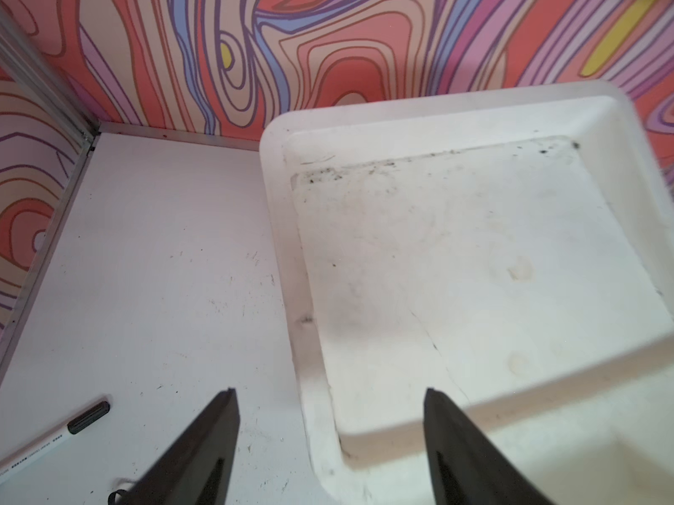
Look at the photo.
The camera sees the marker pen located at column 36, row 445 at a depth of 310 mm.
The estimated depth of point column 161, row 327 from the camera is 374 mm.
In this photo, of point column 268, row 291 and point column 411, row 280, the one closer to the camera is point column 411, row 280.
Relative to the camera, point column 389, row 22 sits at a depth of 336 mm.
The estimated depth of point column 259, row 316 from the camera is 396 mm.
Out of point column 366, row 427 and point column 641, row 24, the one further from the camera is point column 641, row 24.
Point column 641, row 24 lies at a distance from the marker pen located at column 36, row 445 of about 822 mm.
